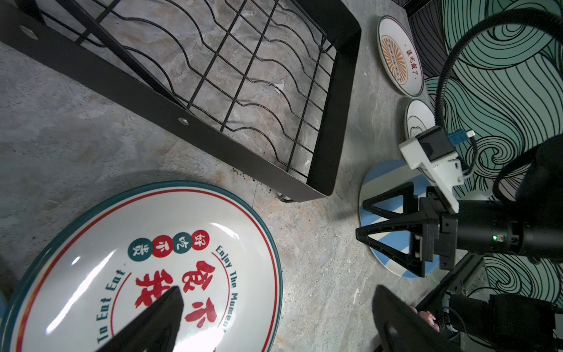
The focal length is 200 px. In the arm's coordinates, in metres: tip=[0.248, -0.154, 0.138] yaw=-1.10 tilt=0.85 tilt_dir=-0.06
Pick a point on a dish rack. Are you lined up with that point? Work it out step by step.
Dish rack: at (237, 72)
Going straight down, the gripper lands at: (212, 262)
Error right in the picture ≈ 0.013 m
Error up in the picture ≈ 0.207 m
Picture right, in the arm's axes = (cos(yaw), sin(yaw)) = (cos(-1.10), sin(-1.10)) = (0.454, -0.891)
Picture up, in the arm's axes = (-sin(yaw), cos(yaw)) = (0.891, 0.454)
Move = error right · picture right + error up · picture up = 0.013 · (0.454, -0.891) + 0.207 · (0.891, 0.454) = (0.190, 0.082) m
Target = tip + move = (0.248, -0.154) + (0.190, 0.082) = (0.438, -0.072) m
Length of the move = √(0.190² + 0.082²) = 0.207 m
Lined up (within 0.02 m)? 0.207 ≥ 0.02, so no
